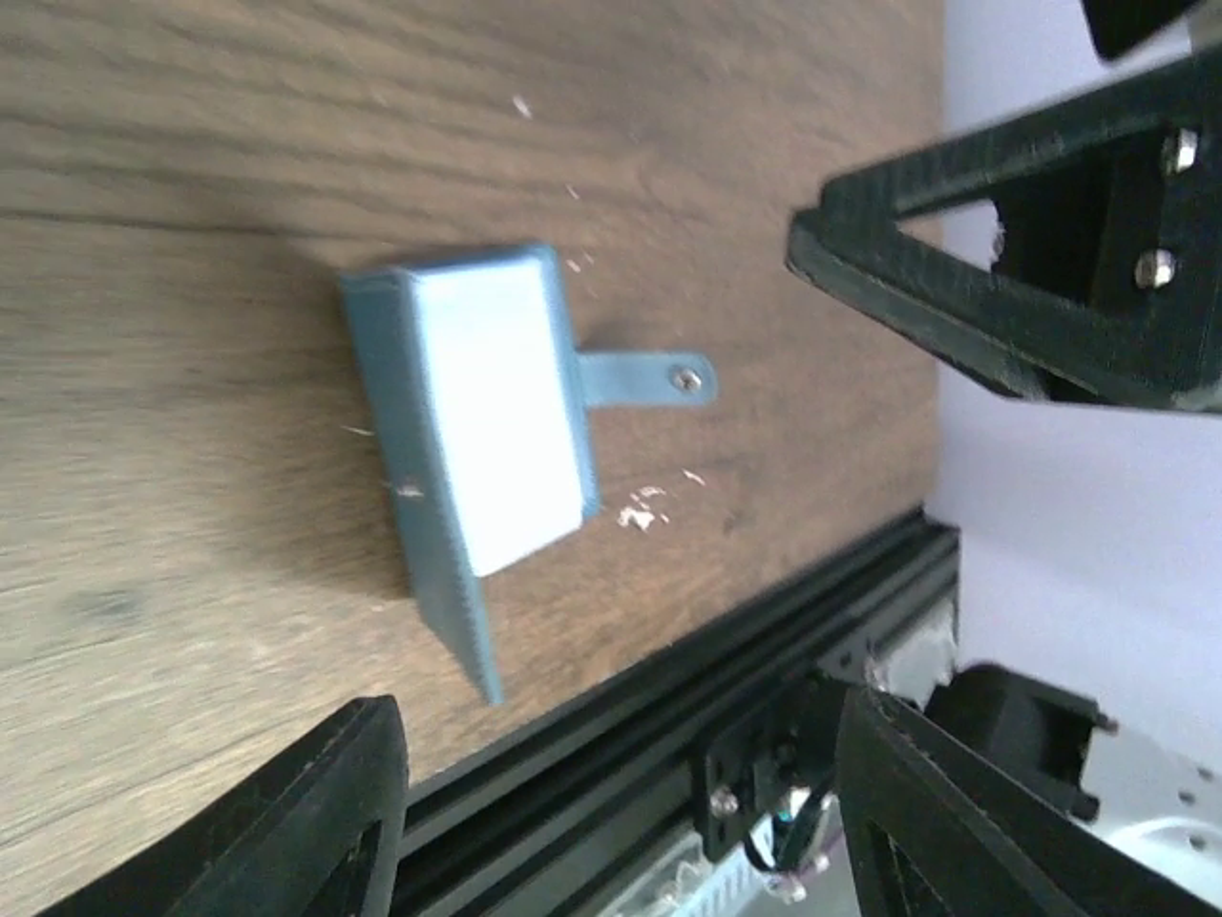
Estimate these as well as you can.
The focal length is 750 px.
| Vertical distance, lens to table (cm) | 20.6 |
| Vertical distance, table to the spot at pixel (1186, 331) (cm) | 19.4 |
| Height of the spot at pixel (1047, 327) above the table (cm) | 17.2 |
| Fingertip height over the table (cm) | 14.7 |
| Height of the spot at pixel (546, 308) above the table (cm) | 1.7 |
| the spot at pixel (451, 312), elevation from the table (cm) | 1.7 |
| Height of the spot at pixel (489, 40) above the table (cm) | 0.0 |
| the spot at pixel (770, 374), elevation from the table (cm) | 0.0 |
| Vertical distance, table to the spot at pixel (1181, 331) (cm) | 19.3 |
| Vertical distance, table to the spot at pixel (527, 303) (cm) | 1.7 |
